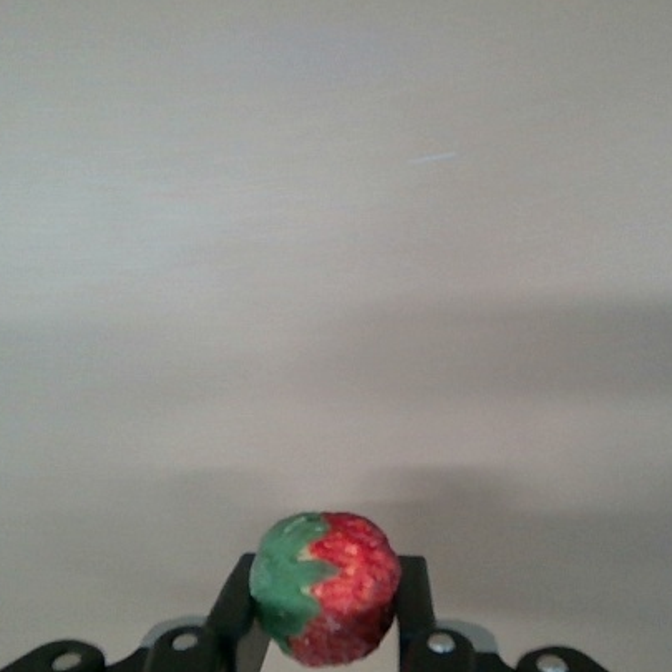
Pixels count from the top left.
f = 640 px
How wide does the hand have to open to take the strawberry at (324, 579), in millimeters? -> 31mm.
Depth of the strawberry at (324, 579) from the viewer, in millimeters? -> 132mm.
